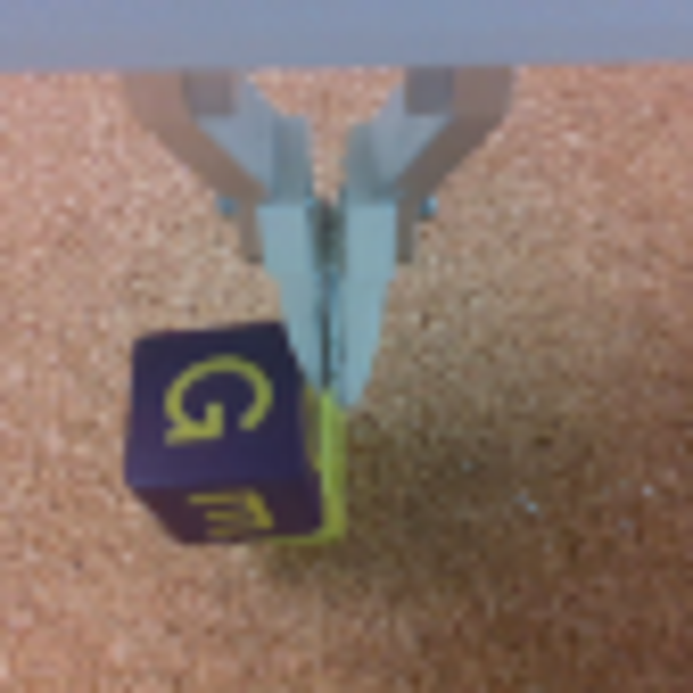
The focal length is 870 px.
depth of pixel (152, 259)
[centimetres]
approx. 28.1 cm
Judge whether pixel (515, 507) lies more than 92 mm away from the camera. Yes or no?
yes
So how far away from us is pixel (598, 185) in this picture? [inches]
approx. 11.1 in
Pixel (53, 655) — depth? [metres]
approx. 0.219 m
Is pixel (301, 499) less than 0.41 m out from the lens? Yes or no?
yes
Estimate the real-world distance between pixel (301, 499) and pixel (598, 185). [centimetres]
approx. 16.3 cm
